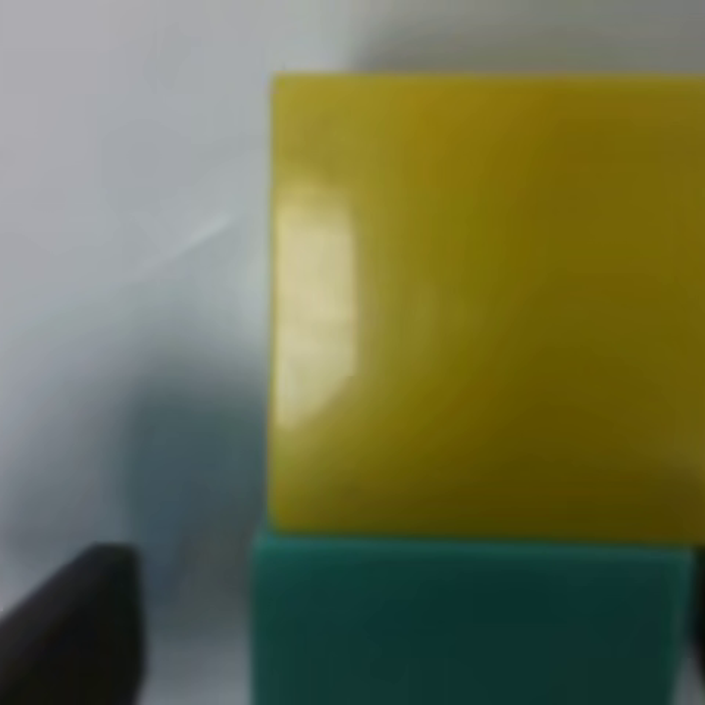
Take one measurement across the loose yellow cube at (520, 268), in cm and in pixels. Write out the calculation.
True size ≈ 4.7 cm
Opposite edges: (516, 536), (523, 76)
Size in pixels = √((523 − 516)² + (536 − 76)²) = 460 px
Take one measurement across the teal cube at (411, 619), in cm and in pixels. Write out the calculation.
True size ≈ 4.7 cm
Opposite edges: (253, 619), (686, 619)
Size in pixels = 686 − 253 = 433 px
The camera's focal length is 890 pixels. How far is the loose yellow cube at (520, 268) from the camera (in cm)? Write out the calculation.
Distance = focal length × true size / size in pixels = 890 × 4.7 / 460 = 9.1 cm
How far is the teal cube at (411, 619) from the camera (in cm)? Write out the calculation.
Distance = focal length × true size / size in pixels = 890 × 4.7 / 433 = 9.7 cm
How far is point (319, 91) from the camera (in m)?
0.087
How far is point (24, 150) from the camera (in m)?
0.123
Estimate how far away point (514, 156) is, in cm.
8.8
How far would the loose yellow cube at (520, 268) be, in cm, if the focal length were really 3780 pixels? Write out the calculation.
Distance = focal length × true size / size in pixels = 3780 × 4.7 / 460 = 38.6 cm
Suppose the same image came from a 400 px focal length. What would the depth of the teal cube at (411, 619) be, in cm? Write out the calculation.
Distance = focal length × true size / size in pixels = 400 × 4.7 / 433 = 4.3 cm
